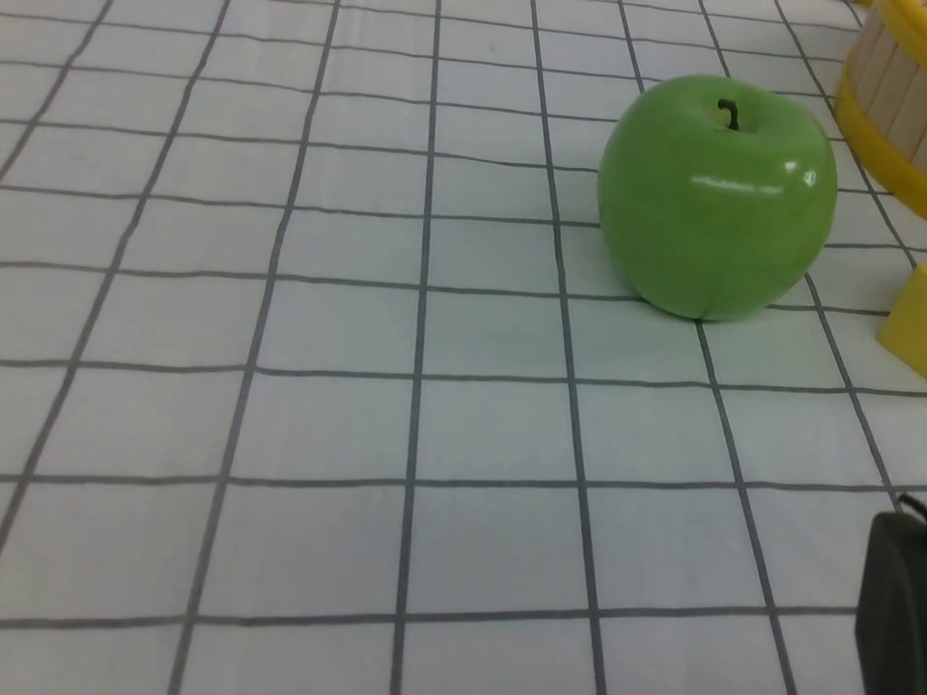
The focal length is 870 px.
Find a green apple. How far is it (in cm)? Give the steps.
Location: (716, 175)
Opposite edges: (682, 316), (746, 83)
Size in the image = √((746 - 682)² + (316 - 83)²) = 242 px
True size ≈ 7.8 cm
Depth = focal length · true size / size in the image = 870 · 7.8 / 242 = 28.0 cm
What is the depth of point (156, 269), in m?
0.277
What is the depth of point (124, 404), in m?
0.241
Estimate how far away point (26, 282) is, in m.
0.265
